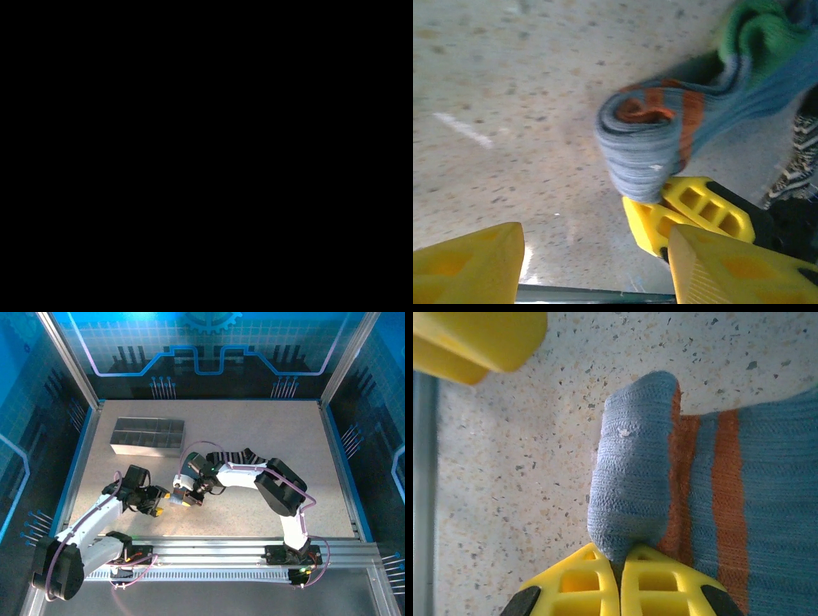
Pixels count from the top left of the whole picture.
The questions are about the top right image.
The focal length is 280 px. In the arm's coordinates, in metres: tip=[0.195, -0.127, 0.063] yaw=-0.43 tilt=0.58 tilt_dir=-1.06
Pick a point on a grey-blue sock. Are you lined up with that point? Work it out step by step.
Grey-blue sock: at (648, 137)
Going straight down, the gripper lands at: (540, 136)
Error right in the image ≈ 0.040 m
Error up in the image ≈ 0.005 m
Image right, in the arm's axes = (cos(yaw), sin(yaw)) = (cos(-0.43), sin(-0.43)) = (0.909, -0.417)
Image up, in the arm's axes = (-sin(yaw), cos(yaw)) = (0.417, 0.909)
Move = error right × image right + error up × image up = 0.040 × (0.909, -0.417) + 0.005 × (0.417, 0.909) = (0.038, -0.012) m
Goal = tip + move = (0.195, -0.127) + (0.038, -0.012) = (0.233, -0.139) m
Distance to move = √(0.038² + (-0.012)²) = 0.040 m
Lined up (within 0.02 m)? 0.040 ≥ 0.02, so no
